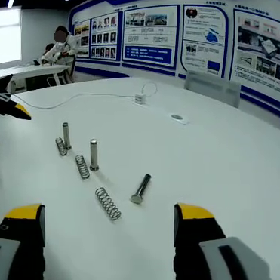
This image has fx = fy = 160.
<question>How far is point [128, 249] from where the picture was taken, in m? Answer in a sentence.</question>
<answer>The range from the camera to point [128, 249] is 0.159 metres.</answer>
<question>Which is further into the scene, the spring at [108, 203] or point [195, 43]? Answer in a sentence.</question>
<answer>Of the spring at [108, 203] and point [195, 43], the camera is farther from point [195, 43].</answer>
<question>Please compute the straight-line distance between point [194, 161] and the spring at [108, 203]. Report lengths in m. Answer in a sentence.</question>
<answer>As the crow flies, point [194, 161] to the spring at [108, 203] is 0.209 metres.</answer>
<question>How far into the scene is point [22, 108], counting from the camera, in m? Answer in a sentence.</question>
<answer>Measured from the camera, point [22, 108] is 0.263 metres away.</answer>
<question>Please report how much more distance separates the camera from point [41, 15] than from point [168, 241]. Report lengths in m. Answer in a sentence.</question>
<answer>Point [41, 15] sits deeper in the scene than point [168, 241], by 2.591 metres.</answer>
